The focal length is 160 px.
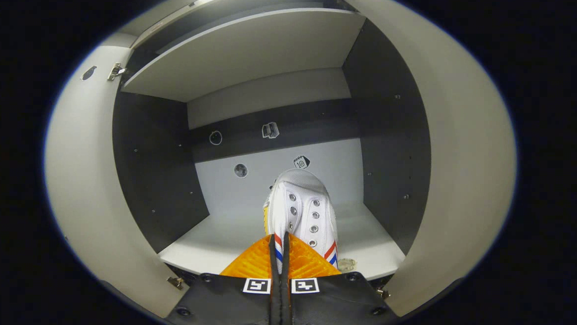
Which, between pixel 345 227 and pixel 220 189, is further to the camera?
pixel 220 189

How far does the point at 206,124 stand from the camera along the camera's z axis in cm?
39.5

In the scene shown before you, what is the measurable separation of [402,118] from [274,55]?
27.7cm

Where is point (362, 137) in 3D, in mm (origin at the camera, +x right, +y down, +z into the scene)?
(182, -70, 355)

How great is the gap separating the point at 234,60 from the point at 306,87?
190 mm

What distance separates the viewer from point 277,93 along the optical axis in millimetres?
363

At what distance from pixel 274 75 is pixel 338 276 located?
44.6 centimetres

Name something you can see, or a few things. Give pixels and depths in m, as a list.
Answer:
- held shoe [302,208]: 0.154 m

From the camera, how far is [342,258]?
0.21m

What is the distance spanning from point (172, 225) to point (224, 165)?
9.40 inches

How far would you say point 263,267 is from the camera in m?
0.08

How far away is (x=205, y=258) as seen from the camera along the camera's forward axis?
0.23 metres

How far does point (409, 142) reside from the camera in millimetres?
167

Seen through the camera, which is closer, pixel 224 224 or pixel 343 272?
pixel 343 272

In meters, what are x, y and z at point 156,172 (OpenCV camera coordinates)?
(-0.313, 0.025, 0.276)

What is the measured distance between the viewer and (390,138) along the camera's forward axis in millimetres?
220

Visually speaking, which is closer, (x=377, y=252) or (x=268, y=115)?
(x=377, y=252)

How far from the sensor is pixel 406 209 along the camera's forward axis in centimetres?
18.3
